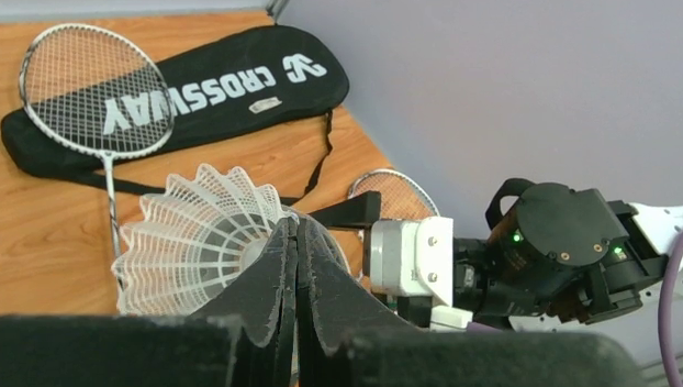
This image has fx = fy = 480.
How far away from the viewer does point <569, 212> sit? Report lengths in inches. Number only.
11.9
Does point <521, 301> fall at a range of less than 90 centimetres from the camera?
Yes
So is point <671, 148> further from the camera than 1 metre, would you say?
No
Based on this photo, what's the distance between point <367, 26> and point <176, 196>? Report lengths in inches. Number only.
34.5
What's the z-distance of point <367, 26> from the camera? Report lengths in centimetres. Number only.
97.4
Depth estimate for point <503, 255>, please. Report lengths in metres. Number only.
0.316
